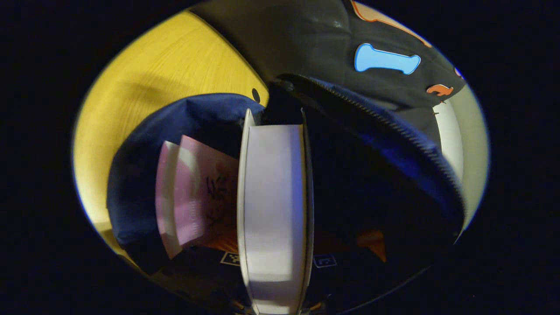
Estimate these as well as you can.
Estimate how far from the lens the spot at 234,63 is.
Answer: Around 257 mm
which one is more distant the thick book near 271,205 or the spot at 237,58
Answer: The spot at 237,58
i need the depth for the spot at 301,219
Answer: Around 62 mm
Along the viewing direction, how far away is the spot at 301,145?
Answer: Around 74 mm
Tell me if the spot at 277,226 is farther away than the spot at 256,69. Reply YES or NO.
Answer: NO
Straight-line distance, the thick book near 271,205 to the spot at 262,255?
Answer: Around 32 mm
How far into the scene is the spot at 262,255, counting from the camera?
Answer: Around 55 mm
